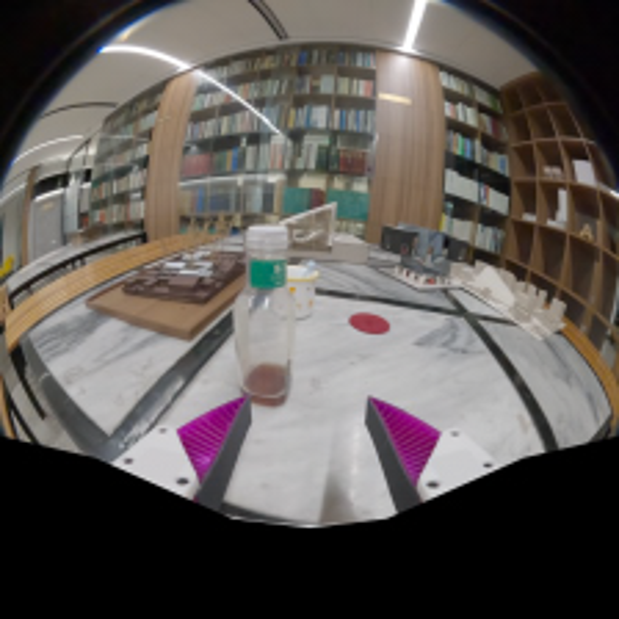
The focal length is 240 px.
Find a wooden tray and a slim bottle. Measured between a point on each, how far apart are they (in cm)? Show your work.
Wooden tray: pixel (183, 321), depth ~ 40.9 cm
Slim bottle: pixel (266, 310), depth ~ 23.3 cm
Gap across the image ~ 19.5 cm
Depth gap = 40.9 - 23.3 = 17.6 cm
Distance = sqrt(gap across the image**2 + depth gap**2) = sqrt(19.5**2 + 17.6**2) = 26.3 cm
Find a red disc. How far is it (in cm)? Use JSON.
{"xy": [366, 324], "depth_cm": 50.4}
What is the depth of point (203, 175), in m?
2.313
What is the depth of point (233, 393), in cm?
29.3
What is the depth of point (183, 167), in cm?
228.8
